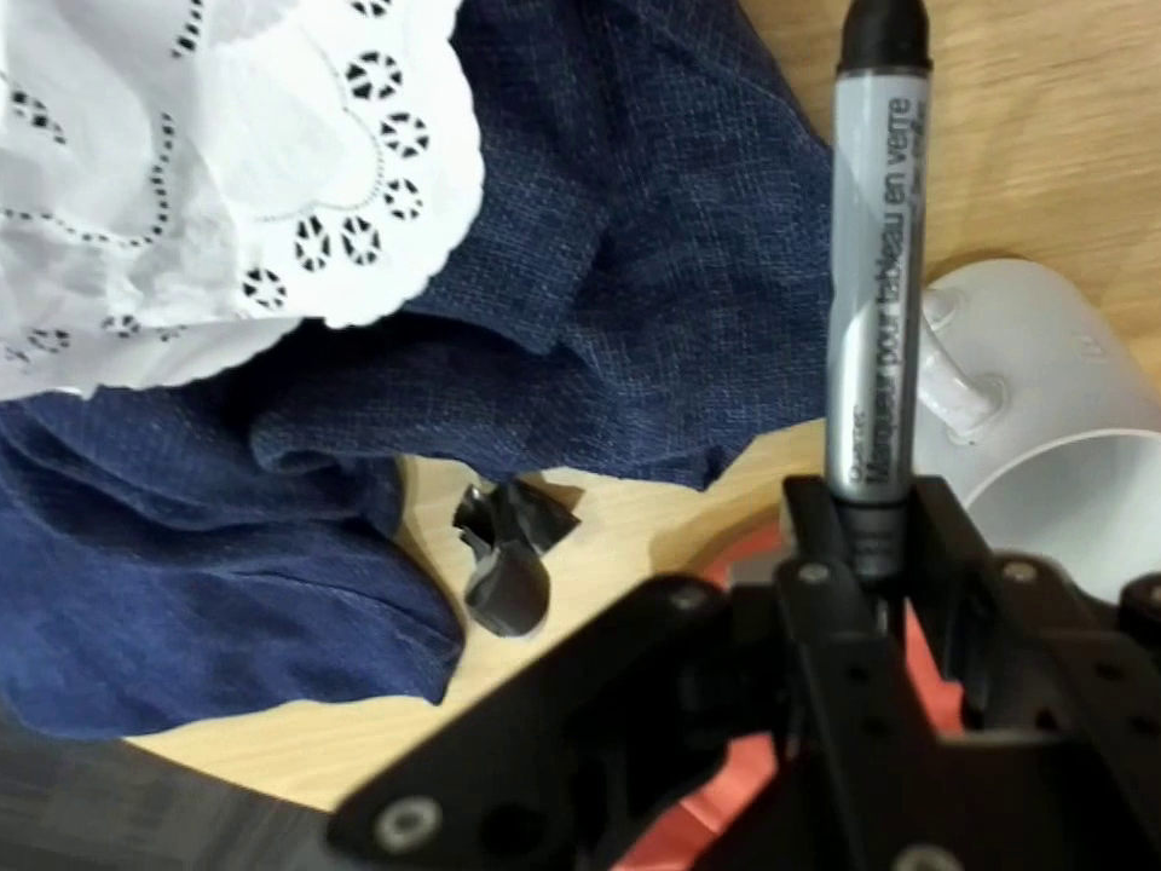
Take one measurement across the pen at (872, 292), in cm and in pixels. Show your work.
True size ≈ 1.4 cm
Edge pixels: (832, 291), (920, 294)
Size in pixels = √((920 − 832)² + (294 − 291)²) = 88 px
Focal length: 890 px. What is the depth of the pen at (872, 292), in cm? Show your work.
Distance from the camera = focal length × true size ÷ size in pixels = 890 × 1.4 ÷ 88 = 14.2 cm
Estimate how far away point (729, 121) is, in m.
0.307
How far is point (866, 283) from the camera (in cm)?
14.6
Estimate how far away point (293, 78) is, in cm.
22.6
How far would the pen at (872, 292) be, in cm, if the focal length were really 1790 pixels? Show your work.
Distance from the camera = focal length × true size ÷ size in pixels = 1790 × 1.4 ÷ 88 = 28.5 cm
